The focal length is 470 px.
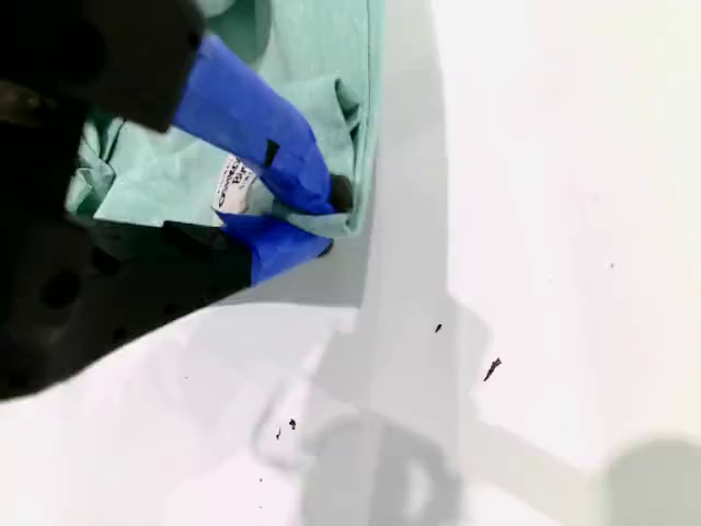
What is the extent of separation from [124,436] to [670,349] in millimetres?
215

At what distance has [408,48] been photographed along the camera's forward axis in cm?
14.6

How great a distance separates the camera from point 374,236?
0.490 feet

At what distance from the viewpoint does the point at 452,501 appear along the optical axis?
130 millimetres

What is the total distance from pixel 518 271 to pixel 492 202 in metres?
0.022

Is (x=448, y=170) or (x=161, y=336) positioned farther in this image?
(x=161, y=336)

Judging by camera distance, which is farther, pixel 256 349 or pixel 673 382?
pixel 256 349

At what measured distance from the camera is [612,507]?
11.0 cm

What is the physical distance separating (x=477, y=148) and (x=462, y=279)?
4.1 cm

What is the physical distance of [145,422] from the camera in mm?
205

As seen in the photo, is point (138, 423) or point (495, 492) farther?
point (138, 423)

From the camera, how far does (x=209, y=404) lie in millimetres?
185

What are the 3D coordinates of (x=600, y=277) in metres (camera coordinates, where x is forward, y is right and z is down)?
(0.114, 0.054, 0.006)

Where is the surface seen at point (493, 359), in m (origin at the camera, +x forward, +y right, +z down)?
(0.126, 0.032, 0.031)

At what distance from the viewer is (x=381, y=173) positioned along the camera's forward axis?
149 millimetres

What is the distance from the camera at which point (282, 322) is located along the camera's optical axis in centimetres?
16.8

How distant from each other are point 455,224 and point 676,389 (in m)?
0.067
